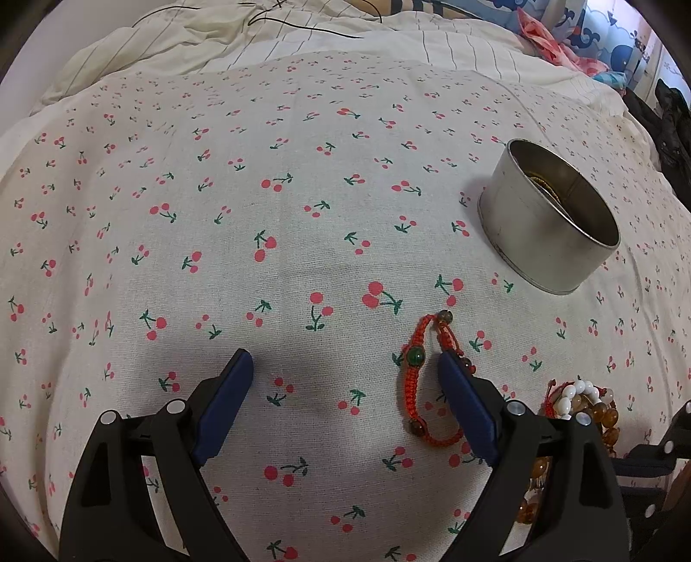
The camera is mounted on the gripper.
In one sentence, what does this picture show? A gripper's two dark fingers reach over a patterned cloth where beaded jewellery and an open metal container are lying.
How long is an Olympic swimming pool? 50 metres
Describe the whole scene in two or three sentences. A pale cloth printed with small red cherries covers a surface, with a round metal tin on the right side. A red braided bracelet with beads lies near one of the dark gripper fingers, and more white and brown beads lie at the lower right. Striped fabric and blue patterned material can be seen in the background.
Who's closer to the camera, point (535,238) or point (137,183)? point (535,238)
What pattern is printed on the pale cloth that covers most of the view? It has small red cherries with green stems and leaves.
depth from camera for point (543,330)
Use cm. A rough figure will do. 11
